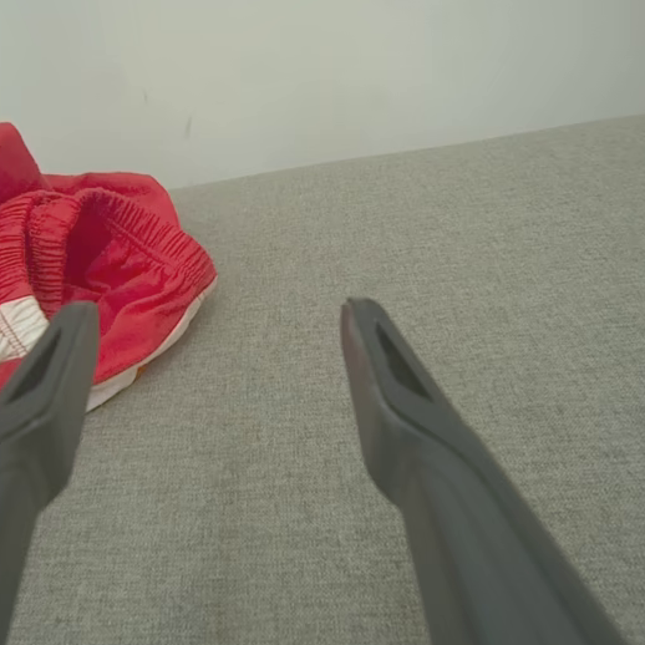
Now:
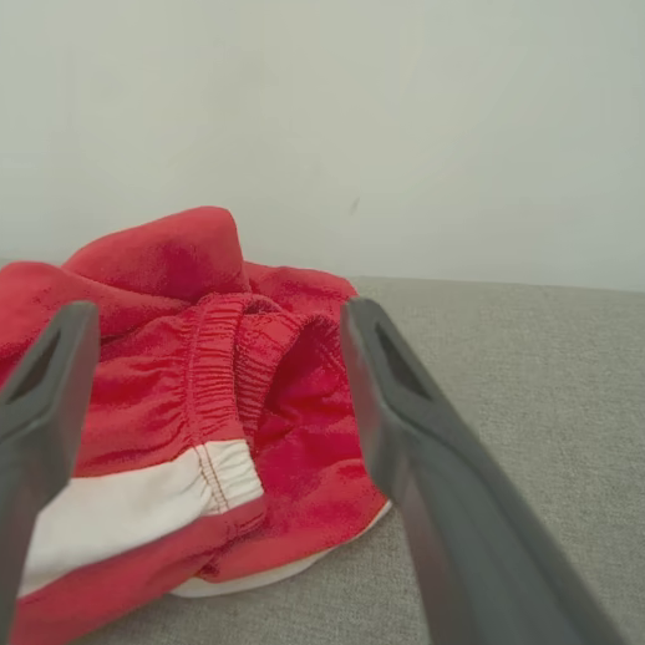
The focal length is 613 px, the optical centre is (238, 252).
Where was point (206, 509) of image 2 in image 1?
[4, 355]
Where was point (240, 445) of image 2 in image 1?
[29, 300]
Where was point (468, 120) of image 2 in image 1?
[267, 27]
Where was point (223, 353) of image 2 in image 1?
[14, 237]
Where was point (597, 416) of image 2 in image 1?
[363, 238]
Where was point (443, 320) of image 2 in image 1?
[251, 199]
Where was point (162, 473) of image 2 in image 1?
out of view
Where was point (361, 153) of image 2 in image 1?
[180, 77]
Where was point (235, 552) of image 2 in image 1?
hidden
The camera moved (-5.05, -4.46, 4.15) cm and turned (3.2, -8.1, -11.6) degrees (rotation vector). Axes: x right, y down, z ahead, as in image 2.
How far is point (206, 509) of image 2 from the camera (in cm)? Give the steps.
Same point in image 1: (4, 355)
Lens distortion: small
Corrected for the turn = (4, 355) rotated by (-3.2, 8.1, 11.6) degrees = (78, 346)
Shift in y = 346 - 509 = -163 px
Pixels from centre = 346 - 252 = 94 px
Depth = (focal length * move down - pixels from centre * move ahead) / shift = (613 * (-4.46) - 94 * 4.15) / (-163) = (-2733.98 - 390.1) / (-163) = -3124.08 / (-163) = 19.2 cm
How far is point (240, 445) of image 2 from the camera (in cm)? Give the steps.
Same point in image 1: (29, 300)
Lens distortion: small
Corrected for the turn = (29, 300) rotated by (-3.2, 8.1, 11.6) degrees = (112, 299)
Shift in y = 299 - 445 = -146 px
Pixels from centre = 299 - 252 = 47 px
Depth = (focal length * move down - pixels from centre * move ahead) / shift = (613 * (-4.46) - 47 * 4.15) / (-146) = (-2733.98 - 195.05) / (-146) = -2929.03 / (-146) = 20.1 cm
